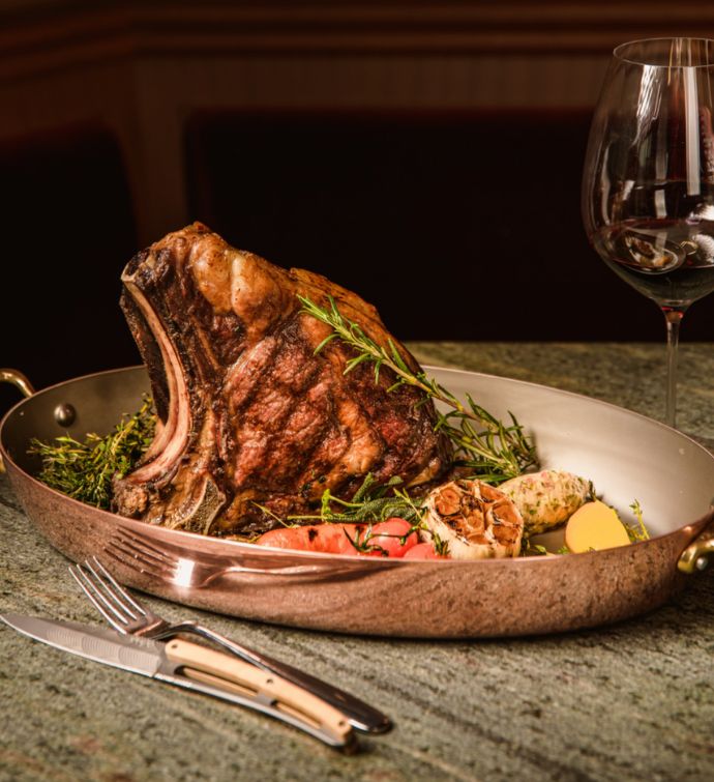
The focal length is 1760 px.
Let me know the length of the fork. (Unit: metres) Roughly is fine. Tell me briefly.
Maybe 0.20 m.
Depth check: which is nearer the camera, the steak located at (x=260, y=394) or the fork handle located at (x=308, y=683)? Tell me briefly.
Should be the fork handle.
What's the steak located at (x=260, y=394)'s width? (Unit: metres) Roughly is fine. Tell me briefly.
0.19 m
